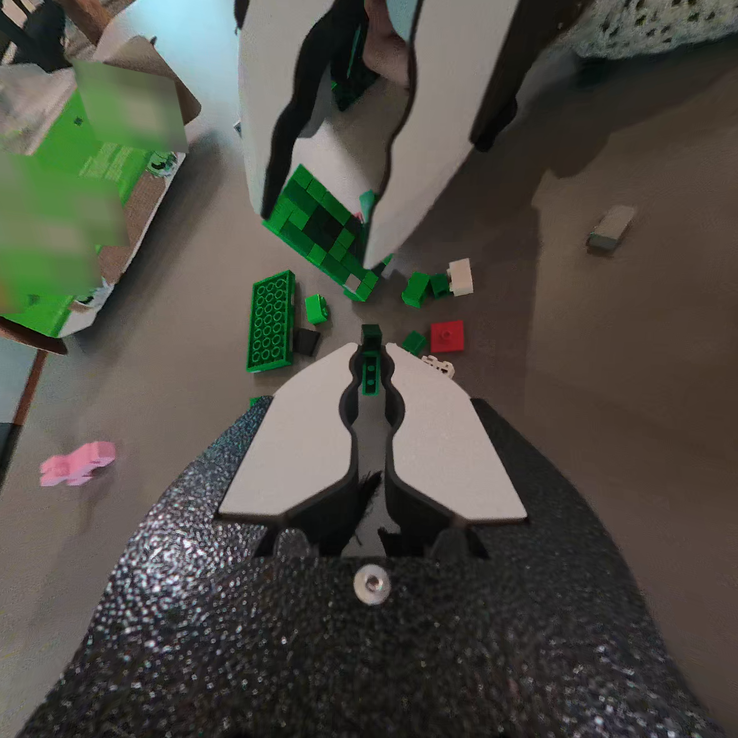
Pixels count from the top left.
[request] How far does the red tile at pixel (447, 336) lie from the point of view of this shot? Roughly is fine.
[reply] 6 inches
[request] How much farther off is the spot at (211, 235) than the grey brick at pixel (611, 231)? Roughly is fine.
[reply] 5 inches
[request] Is the white brick at pixel (461, 277) farther from the camera than the green studded plate at pixel (271, 321)?
[reply] No
[request] Between the white brick at pixel (461, 277) and the green studded plate at pixel (271, 321), how far is it? Roughly is fine.
[reply] 5 inches
[request] From where the camera stands, is the spot at (294, 386) or the spot at (648, 266) closer?
[reply] The spot at (294, 386)
[request] How do the spot at (512, 262) and the spot at (228, 446) compare, which is closer to the camera?
[reply] The spot at (228, 446)
[request] Quick one: depth of the spot at (297, 150)? Roughly is fine.
[reply] 10 inches
[request] For this image, determine the depth of the spot at (314, 368). Roughly is fine.
[reply] 4 inches
